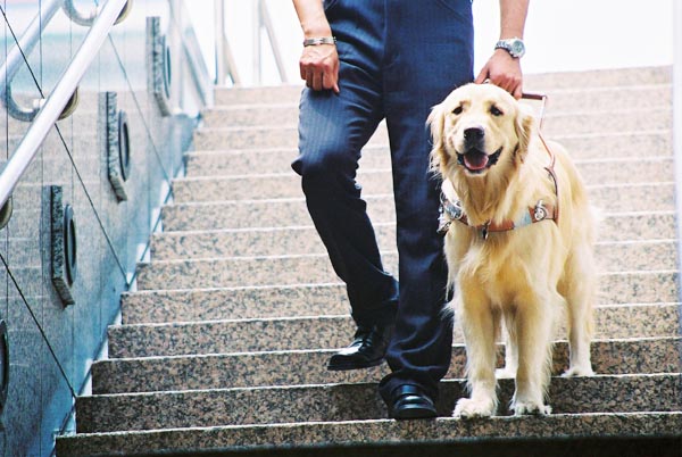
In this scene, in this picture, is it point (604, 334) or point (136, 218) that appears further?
point (136, 218)

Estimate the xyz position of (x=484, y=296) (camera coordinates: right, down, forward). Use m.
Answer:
(0.41, 0.19, 5.80)

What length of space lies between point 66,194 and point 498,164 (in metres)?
1.86

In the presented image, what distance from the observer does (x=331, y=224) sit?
19.5 feet

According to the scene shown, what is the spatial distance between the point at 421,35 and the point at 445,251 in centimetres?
62

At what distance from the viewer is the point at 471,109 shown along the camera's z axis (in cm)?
562

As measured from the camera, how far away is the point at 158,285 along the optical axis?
8586mm

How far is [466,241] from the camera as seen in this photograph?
5742 millimetres

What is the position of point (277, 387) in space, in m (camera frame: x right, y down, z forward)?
(-0.19, 0.49, 6.20)

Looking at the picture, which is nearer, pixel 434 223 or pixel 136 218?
pixel 434 223

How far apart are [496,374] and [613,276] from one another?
152 cm

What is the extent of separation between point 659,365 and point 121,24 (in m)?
3.48

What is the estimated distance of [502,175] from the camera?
18.8ft

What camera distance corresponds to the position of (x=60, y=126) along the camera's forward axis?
6.97 metres

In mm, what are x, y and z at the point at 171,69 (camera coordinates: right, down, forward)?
(-902, -842, 10751)

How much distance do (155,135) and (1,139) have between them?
4231 mm

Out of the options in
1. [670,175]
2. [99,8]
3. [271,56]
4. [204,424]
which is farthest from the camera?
[271,56]

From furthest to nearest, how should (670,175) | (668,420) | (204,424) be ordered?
(670,175), (204,424), (668,420)

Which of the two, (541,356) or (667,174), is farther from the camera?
(667,174)

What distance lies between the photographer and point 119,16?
7758 millimetres

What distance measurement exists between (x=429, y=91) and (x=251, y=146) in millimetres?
5329

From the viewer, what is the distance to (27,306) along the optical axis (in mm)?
6000

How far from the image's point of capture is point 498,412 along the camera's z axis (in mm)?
6060
